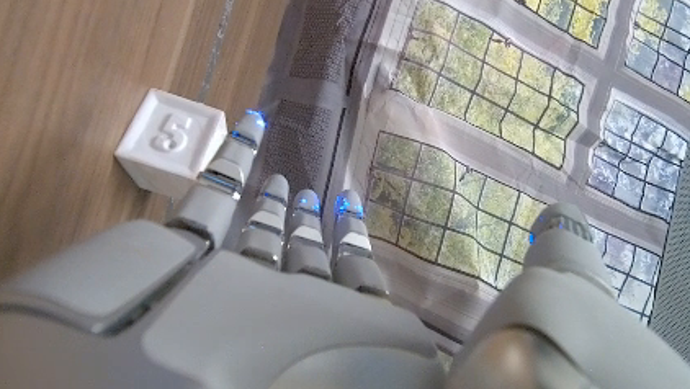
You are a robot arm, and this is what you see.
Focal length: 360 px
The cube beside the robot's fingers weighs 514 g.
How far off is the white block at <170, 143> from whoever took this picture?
249 mm
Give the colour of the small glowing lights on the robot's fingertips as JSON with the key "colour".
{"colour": "blue"}
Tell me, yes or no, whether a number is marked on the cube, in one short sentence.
Yes, a number is marked on the cube.
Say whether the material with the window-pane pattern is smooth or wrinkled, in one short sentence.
The material with the window-pane pattern is wrinkled.
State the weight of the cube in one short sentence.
The cube weighs 514 g.
